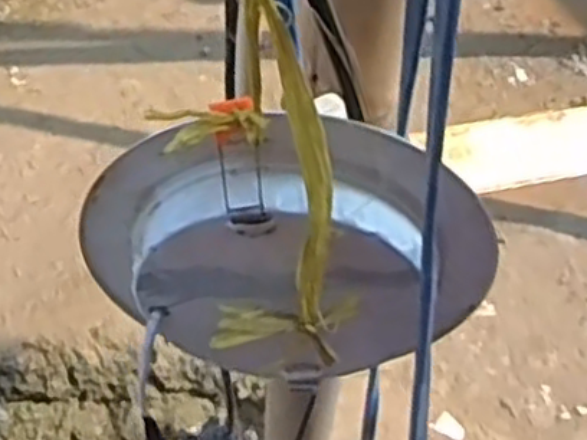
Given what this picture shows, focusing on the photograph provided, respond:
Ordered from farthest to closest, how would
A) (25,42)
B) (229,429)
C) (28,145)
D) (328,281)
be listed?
(25,42) > (28,145) > (229,429) > (328,281)

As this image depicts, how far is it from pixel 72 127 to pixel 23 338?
609 mm

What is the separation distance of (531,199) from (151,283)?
1861 mm

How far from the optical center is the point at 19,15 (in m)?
2.543

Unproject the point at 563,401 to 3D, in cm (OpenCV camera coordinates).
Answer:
(51.4, 34.8, 176.3)

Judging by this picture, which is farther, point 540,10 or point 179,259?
point 540,10

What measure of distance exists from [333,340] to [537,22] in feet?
7.346

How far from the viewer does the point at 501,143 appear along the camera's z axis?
223.7 cm

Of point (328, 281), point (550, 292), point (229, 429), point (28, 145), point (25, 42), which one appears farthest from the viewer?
point (25, 42)

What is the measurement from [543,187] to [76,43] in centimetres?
133.6

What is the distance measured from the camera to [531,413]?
68.69 inches

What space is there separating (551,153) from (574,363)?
1.950 feet

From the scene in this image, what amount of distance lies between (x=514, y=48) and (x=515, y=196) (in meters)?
0.533

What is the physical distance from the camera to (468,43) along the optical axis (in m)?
2.459

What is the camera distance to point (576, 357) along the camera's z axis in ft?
5.999

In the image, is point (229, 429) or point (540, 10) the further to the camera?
point (540, 10)

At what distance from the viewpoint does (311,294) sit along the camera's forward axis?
36.5 centimetres

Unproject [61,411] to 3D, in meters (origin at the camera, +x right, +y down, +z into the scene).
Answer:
(-0.470, 0.388, 1.820)

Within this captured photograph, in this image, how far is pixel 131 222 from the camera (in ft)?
1.287

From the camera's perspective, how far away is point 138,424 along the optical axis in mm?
1790

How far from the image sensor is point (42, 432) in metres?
1.819

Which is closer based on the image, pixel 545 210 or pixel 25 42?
pixel 545 210

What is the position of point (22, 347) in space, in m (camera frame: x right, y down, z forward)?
(-0.546, 0.256, 1.810)
